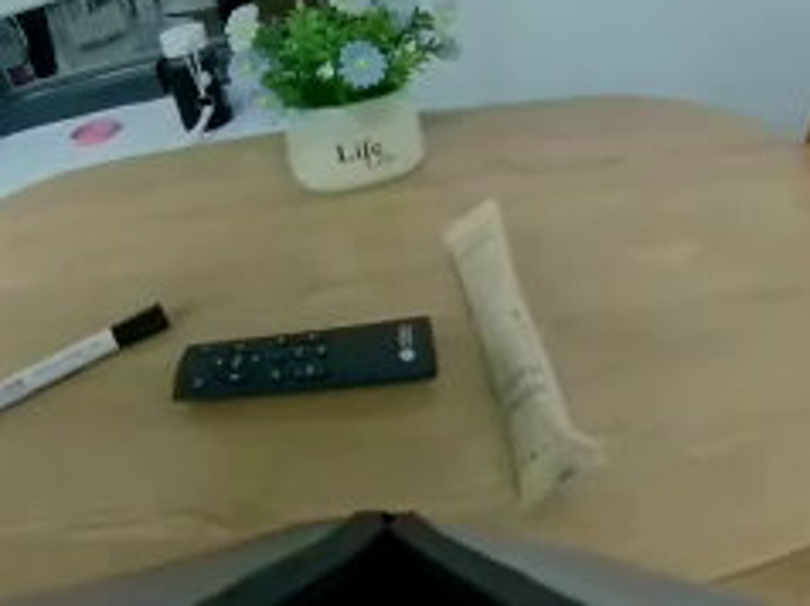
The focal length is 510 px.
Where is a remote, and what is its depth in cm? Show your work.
Position in the image: (301, 365)
Edges: (176, 377), (433, 348)
Span in the image = √((433 − 176)² + (377 − 348)²) = 259 px
Real span ≈ 15.0 cm
Depth = focal length × real span / span in the image = 510 × 15.0 / 259 = 29.5 cm
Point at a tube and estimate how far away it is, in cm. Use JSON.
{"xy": [512, 352], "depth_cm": 28.5}
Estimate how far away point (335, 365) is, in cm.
27.9
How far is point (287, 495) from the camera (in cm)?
23.9
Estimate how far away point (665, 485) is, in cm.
21.8
